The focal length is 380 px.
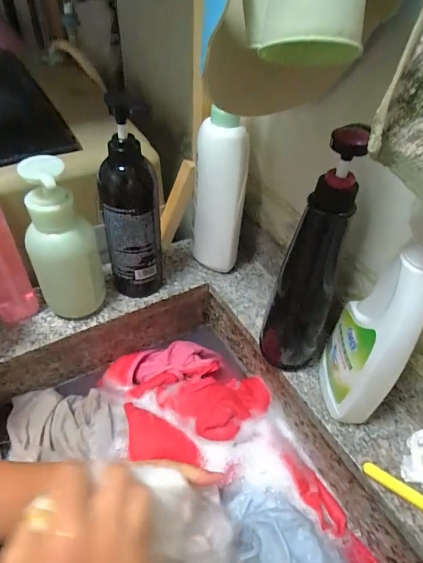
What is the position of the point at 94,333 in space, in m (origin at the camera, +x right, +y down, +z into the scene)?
(-0.151, 0.067, 0.496)

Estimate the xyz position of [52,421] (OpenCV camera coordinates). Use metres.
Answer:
(-0.197, 0.174, 0.476)

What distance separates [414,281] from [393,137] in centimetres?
11.6

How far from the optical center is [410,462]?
0.39m

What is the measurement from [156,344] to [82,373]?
0.12m

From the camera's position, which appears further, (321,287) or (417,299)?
(321,287)

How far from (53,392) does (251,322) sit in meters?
0.28

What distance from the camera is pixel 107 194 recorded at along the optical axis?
0.41m

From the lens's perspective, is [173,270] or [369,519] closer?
[369,519]

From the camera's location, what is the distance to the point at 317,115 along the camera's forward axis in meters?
0.51

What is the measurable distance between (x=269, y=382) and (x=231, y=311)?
0.11 meters

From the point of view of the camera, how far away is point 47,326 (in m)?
0.48

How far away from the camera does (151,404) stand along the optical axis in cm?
51.0

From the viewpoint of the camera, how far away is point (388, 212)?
0.38 m

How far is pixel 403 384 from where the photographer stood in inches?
16.35

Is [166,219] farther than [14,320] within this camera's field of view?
Yes

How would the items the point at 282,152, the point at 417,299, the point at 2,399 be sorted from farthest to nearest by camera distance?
the point at 282,152 → the point at 2,399 → the point at 417,299

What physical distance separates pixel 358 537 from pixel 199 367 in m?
0.27

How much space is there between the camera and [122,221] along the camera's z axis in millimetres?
432

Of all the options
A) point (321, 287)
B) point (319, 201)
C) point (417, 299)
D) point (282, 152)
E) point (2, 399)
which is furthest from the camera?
point (282, 152)

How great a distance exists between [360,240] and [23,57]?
27.38 inches

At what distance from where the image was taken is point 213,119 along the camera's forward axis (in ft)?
1.49

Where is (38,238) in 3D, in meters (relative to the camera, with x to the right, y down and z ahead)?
(-0.186, -0.046, 0.412)
